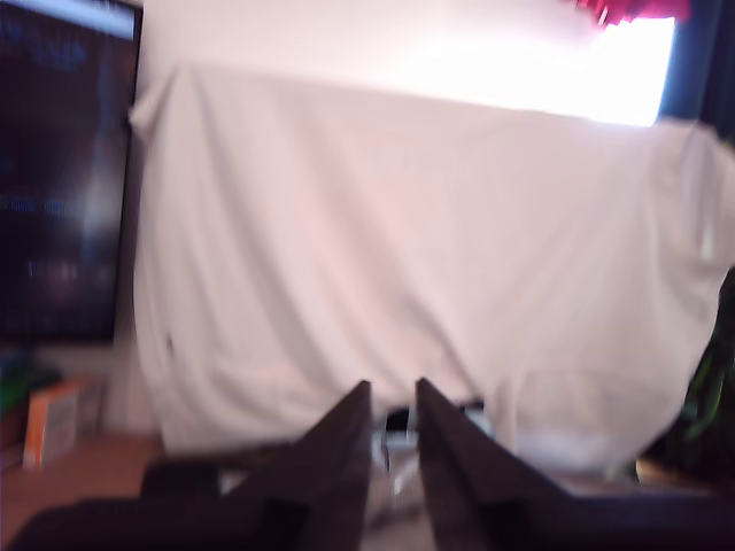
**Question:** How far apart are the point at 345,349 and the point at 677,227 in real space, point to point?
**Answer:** about 0.349 metres

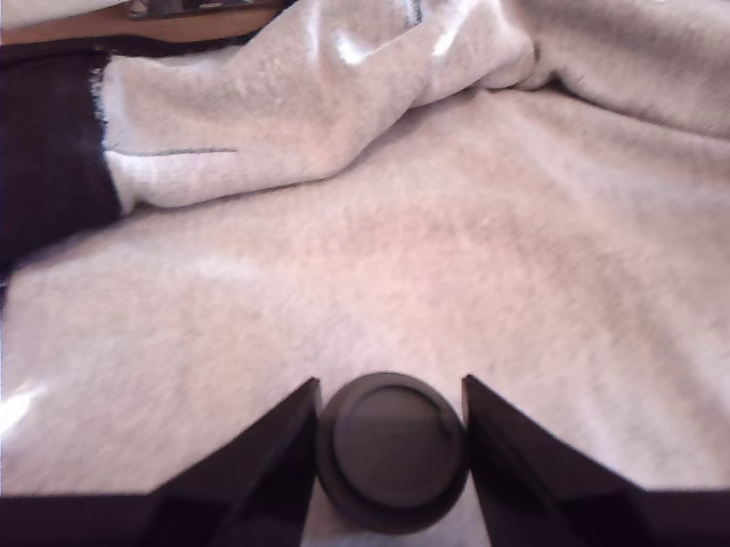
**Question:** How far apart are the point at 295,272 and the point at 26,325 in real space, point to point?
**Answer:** about 0.092 metres

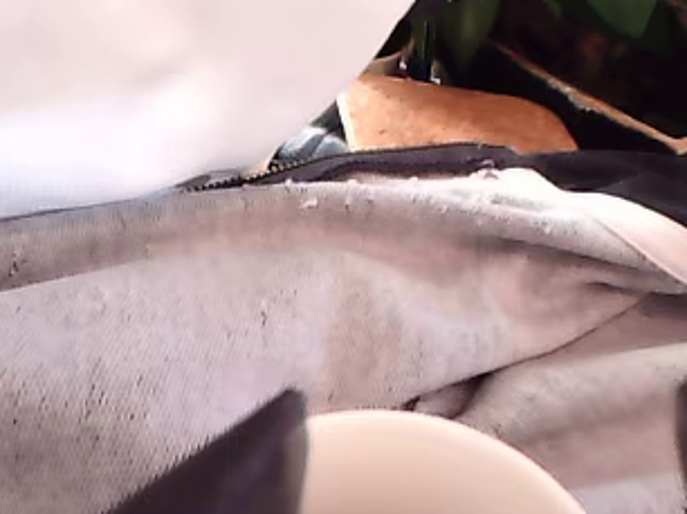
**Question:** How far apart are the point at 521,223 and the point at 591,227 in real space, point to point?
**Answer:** about 0.021 metres

